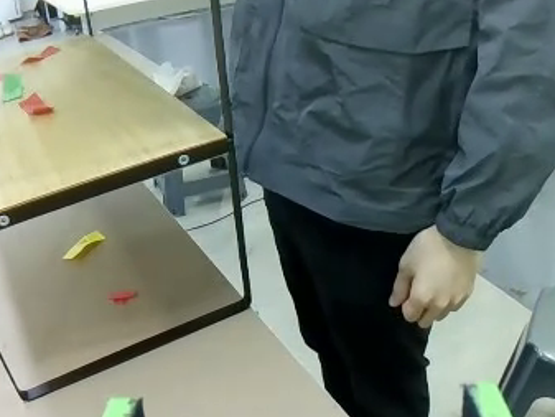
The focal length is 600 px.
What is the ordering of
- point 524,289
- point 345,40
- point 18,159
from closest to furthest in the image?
1. point 18,159
2. point 345,40
3. point 524,289

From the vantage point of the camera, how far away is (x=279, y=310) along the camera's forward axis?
5.768 ft

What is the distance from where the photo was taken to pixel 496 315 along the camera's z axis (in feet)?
5.345

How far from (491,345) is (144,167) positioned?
4.533 ft

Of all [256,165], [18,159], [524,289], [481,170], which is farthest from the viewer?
[524,289]

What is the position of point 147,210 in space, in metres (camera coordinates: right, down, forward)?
(-0.147, 0.001, 0.659)

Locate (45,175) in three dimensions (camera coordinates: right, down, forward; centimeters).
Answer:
(-16.1, -2.4, 39.0)

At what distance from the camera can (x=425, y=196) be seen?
2.055ft

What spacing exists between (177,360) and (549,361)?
32.19 inches

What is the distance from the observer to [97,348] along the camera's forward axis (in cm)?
47.2

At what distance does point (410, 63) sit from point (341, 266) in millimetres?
293

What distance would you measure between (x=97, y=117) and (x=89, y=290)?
0.170 metres

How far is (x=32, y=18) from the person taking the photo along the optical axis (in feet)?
18.752

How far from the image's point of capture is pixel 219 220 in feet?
7.484

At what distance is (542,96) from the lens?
18.21 inches

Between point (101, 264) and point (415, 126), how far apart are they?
1.126 feet

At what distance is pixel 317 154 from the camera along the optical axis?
0.649 m

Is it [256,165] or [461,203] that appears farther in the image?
[256,165]

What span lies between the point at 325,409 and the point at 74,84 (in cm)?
37.8

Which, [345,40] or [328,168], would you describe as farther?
[328,168]

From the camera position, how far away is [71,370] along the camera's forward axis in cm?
44.3

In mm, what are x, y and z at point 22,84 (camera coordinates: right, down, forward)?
(-263, -129, 567)

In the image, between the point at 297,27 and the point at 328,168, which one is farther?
the point at 328,168
